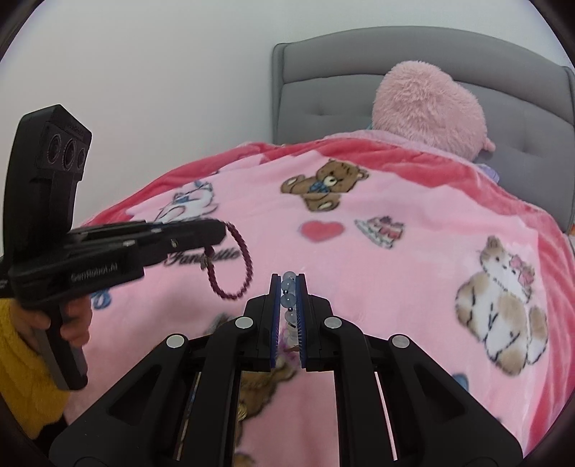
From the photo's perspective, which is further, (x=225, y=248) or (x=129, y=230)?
(x=225, y=248)

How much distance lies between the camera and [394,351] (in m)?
0.059

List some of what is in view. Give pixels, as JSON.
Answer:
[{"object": "pale blue translucent beaded bracelet", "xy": [289, 298]}, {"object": "dark red beaded bracelet", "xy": [234, 266]}]

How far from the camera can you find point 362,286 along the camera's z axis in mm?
295

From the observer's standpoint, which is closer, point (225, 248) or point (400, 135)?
point (225, 248)

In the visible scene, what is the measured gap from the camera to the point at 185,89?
0.762 m

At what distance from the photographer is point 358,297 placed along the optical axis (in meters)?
0.282

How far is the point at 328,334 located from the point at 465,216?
0.470 m

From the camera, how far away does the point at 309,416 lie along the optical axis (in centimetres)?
16.2

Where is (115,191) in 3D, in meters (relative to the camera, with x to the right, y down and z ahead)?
(-0.689, -0.144, 0.690)

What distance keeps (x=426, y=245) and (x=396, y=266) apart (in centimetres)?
8.9

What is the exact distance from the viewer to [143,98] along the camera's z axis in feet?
2.120

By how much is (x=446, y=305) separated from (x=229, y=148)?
3.518 ft

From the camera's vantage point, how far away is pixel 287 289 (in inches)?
4.74

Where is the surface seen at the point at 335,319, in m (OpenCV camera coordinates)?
(0.019, 0.036, 0.079)

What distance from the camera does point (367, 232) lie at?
39.5 centimetres

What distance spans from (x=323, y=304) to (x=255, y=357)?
4.1cm
